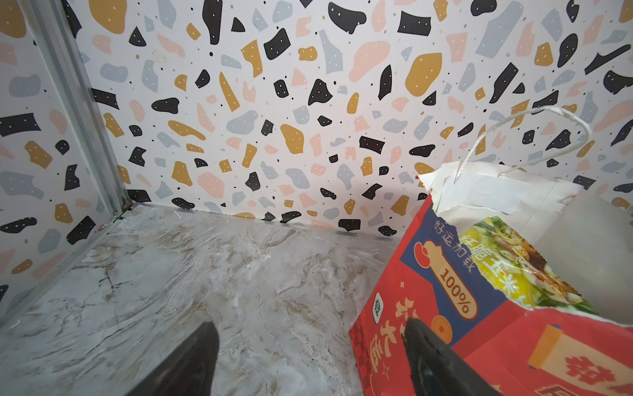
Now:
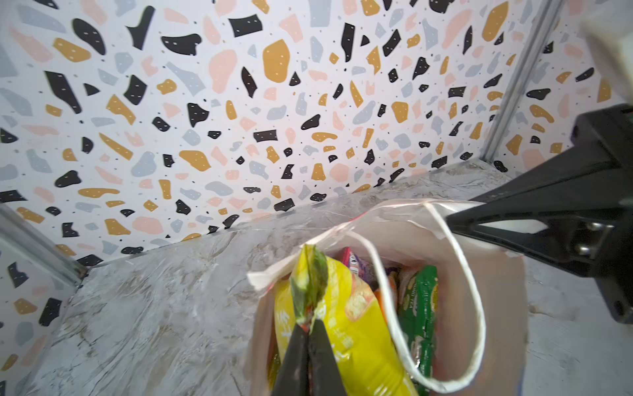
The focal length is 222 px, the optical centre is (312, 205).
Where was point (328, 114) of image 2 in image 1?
[443, 149]
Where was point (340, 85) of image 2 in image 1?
[471, 124]
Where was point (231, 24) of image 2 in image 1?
[401, 18]
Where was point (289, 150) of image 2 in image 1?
[385, 170]
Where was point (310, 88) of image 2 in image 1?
[440, 114]
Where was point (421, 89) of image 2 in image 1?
[549, 164]
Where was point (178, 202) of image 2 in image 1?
[252, 174]
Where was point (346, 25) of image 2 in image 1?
[510, 65]
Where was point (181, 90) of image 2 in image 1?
[319, 63]
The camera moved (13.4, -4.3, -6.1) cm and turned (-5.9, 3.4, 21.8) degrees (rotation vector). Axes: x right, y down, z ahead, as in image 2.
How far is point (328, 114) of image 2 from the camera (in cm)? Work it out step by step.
Match in image 1: (443, 149)
Lens distortion: small
Corrected for the turn = (443, 149) rotated by (5.9, -3.4, -21.8) degrees = (397, 83)
Disparity in x = 397 - 328 = 69 px
Pixels from centre = 397 - 312 = 85 px
Depth = (focal length × move right - pixels from centre × move ahead) / disparity = (222 × 13.4 - 85 × (-6.1)) / 69 = (2974.8 - (-518.5)) / 69 = 3493.3 / 69 = 50.6 cm
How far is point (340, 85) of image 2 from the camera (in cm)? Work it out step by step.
Match in image 1: (471, 124)
Lens distortion: small, but non-square pixels can throw off triangulation
Estimated depth ≈ 48.0 cm
